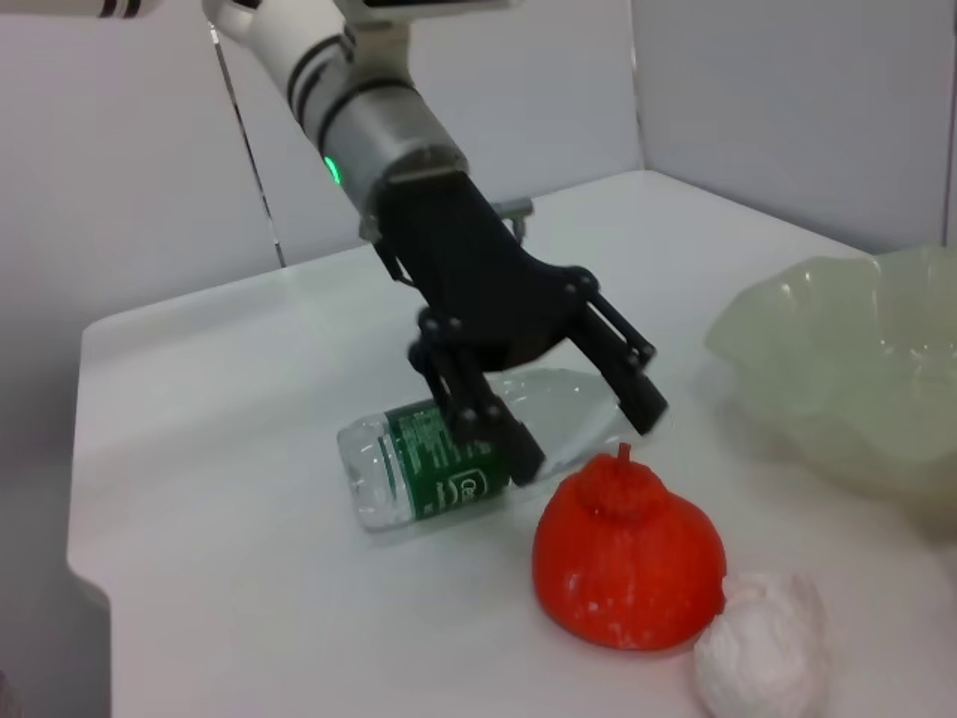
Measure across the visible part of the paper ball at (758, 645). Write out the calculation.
True size ≈ 5.2 cm
Endpoints: (694, 645), (830, 645)
Apparent size = 830 - 694 = 136 px
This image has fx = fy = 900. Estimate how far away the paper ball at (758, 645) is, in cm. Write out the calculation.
Distance = focal length · true size / apparent size = 900 · 5.2 / 136 = 34.4 cm
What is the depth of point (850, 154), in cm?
70.5
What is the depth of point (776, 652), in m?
0.330
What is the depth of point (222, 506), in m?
0.545
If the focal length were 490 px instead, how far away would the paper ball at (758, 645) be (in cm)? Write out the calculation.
Distance = focal length · true size / apparent size = 490 · 5.2 / 136 = 18.7 cm
